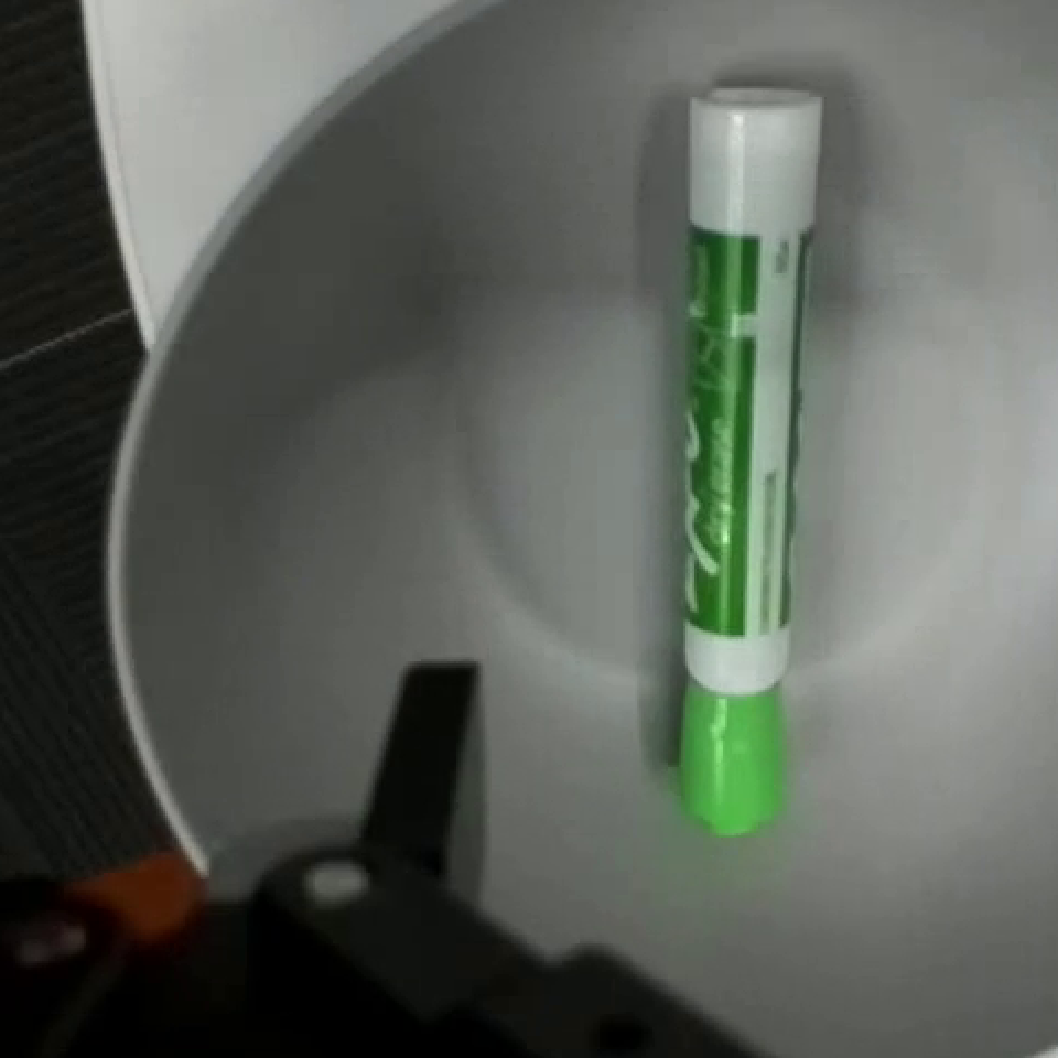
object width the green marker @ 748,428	1.6 cm.
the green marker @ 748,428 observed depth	23.9 cm.
